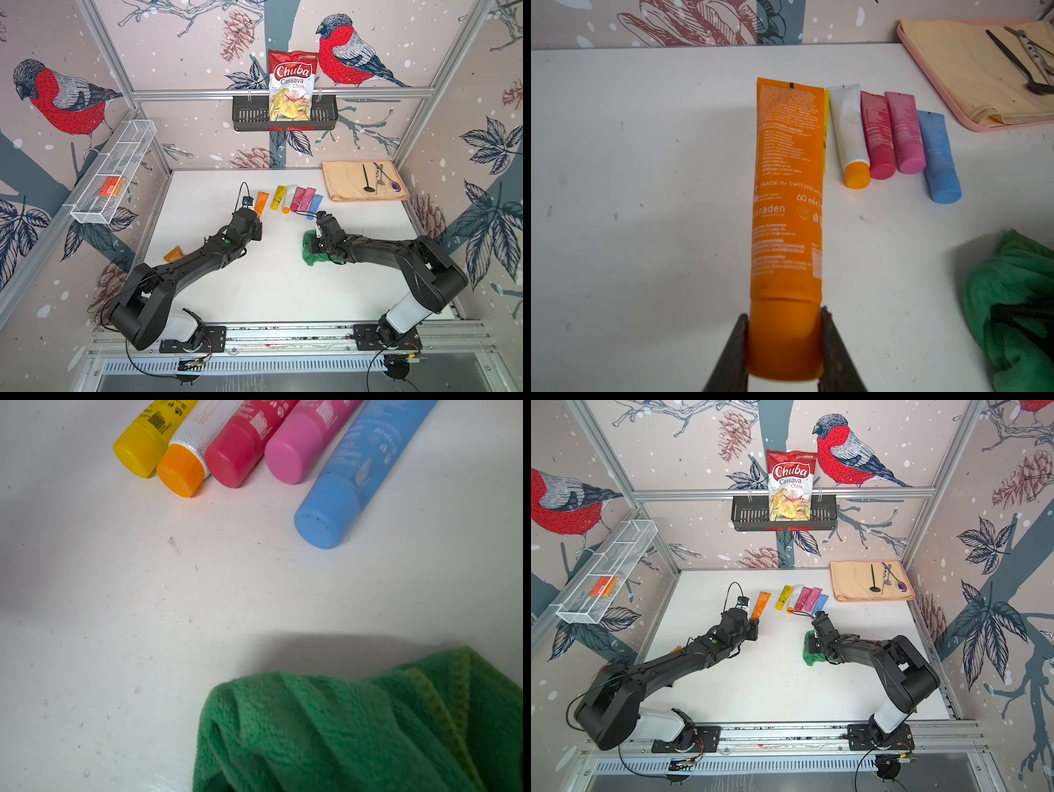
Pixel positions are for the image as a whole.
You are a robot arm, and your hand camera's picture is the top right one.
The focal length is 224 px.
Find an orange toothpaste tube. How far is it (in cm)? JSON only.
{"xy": [787, 193], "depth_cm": 9.8}
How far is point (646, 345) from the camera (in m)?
0.186
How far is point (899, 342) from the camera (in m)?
0.204
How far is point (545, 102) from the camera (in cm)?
28.8
